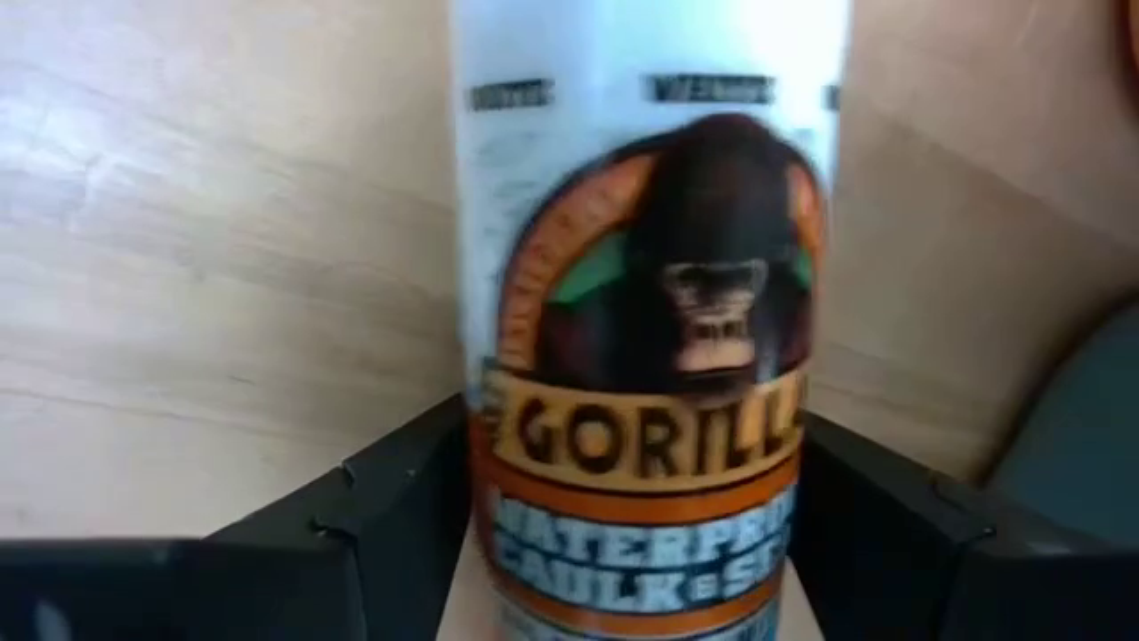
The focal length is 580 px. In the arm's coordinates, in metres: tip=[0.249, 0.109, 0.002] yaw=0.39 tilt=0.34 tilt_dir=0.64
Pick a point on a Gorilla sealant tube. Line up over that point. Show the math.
Gorilla sealant tube: at (650, 339)
Spot straight below the gripper: (627, 425)
Offset right in the picture ~ -0.014 m (as if seen from straight overhead; perspective puts the point's pixel right of the landing spot)
Offset up in the picture ~ 0.029 m
Picture right, in the arm's axes = (cos(yaw), sin(yaw)) = (cos(0.39), sin(0.39)) = (0.925, 0.380)
Picture up, in the arm's axes = (-sin(yaw), cos(yaw)) = (-0.380, 0.925)
Move = offset right * picture right + offset up * picture up = -0.014 * (0.925, 0.380) + 0.029 * (-0.380, 0.925) = (-0.024, 0.022) m
Target = tip + move = (0.249, 0.109) + (-0.024, 0.022) = (0.225, 0.131) m
Distance to move = sqrt((-0.024)**2 + 0.022**2) = 0.033 m
Lined up to begin with (within 0.02 m)? 0.033 >= 0.02, so no
